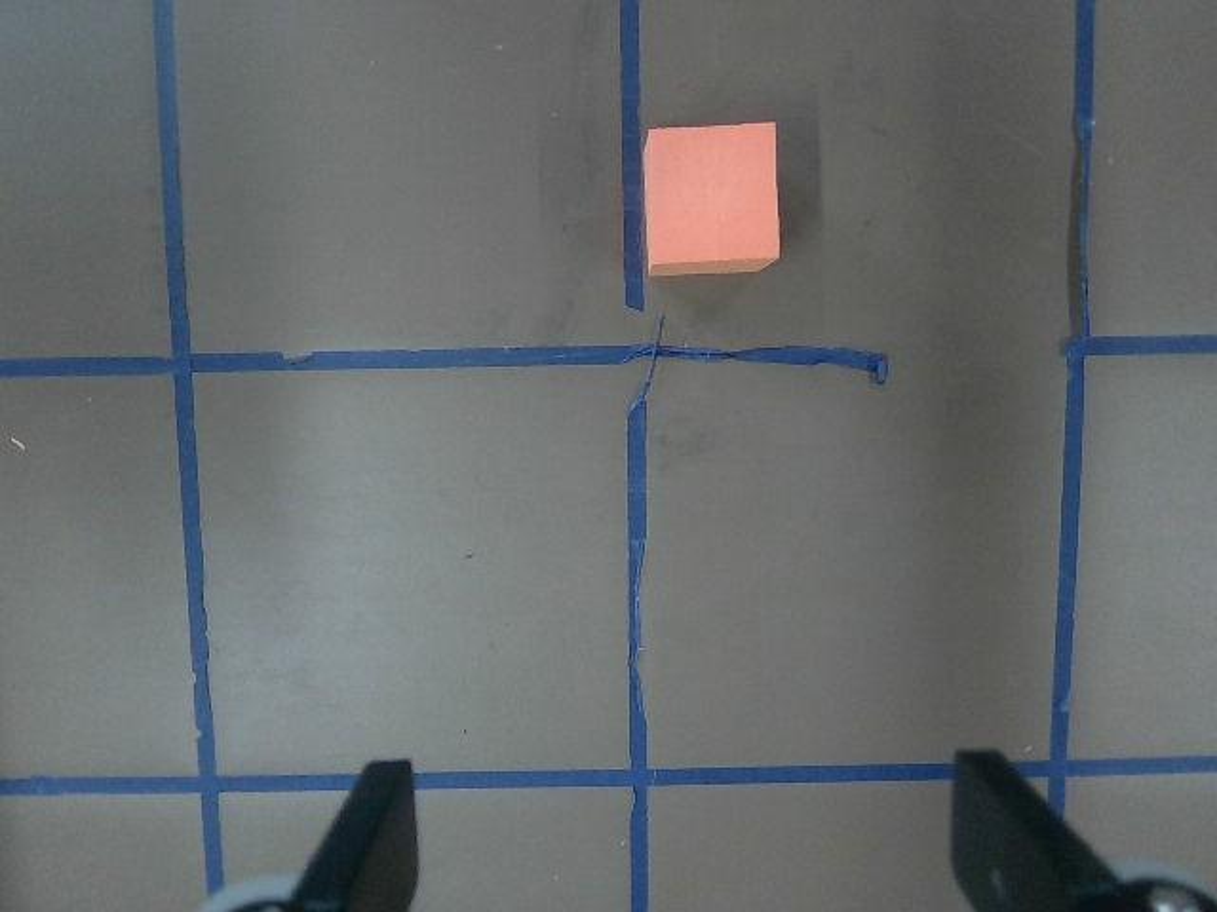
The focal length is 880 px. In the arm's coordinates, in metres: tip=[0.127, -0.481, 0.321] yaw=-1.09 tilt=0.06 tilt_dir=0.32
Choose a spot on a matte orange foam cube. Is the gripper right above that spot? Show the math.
Matte orange foam cube: at (712, 175)
Going straight down, the gripper lands at: (634, 539)
Offset right in the picture ~ 0.037 m
Offset up in the picture ~ 0.176 m
Picture right, in the arm's axes = (cos(yaw), sin(yaw)) = (cos(-1.09), sin(-1.09)) = (0.462, -0.887)
Picture up, in the arm's axes = (-sin(yaw), cos(yaw)) = (0.887, 0.462)
Move = offset right * picture right + offset up * picture up = 0.037 * (0.462, -0.887) + 0.176 * (0.887, 0.462) = (0.173, 0.048) m
Target = tip + move = (0.127, -0.481) + (0.173, 0.048) = (0.300, -0.433) m
Length of the move = sqrt(0.173**2 + 0.048**2) = 0.180 m
Lined up (within 0.02 m)? 0.180 >= 0.02, so no
